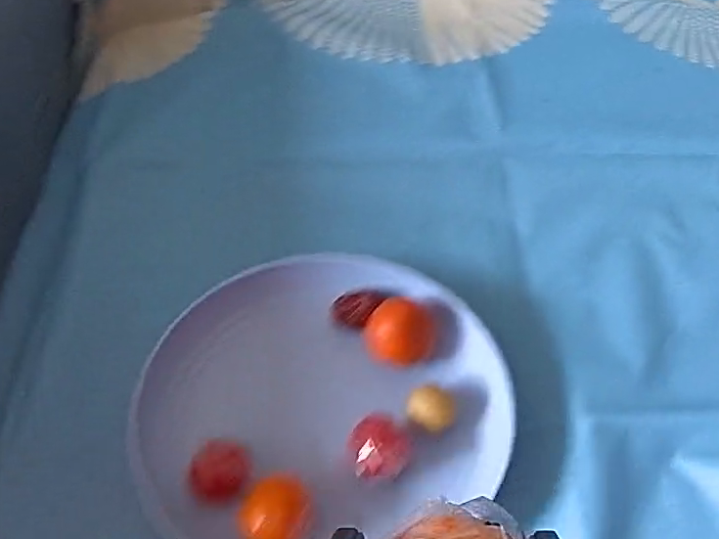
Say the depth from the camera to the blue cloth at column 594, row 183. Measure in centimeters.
49.1 cm
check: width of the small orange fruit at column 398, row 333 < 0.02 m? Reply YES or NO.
NO
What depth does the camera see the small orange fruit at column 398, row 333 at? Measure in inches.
15.0 in
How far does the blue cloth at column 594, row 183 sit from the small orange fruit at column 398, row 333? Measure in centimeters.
20.2 cm
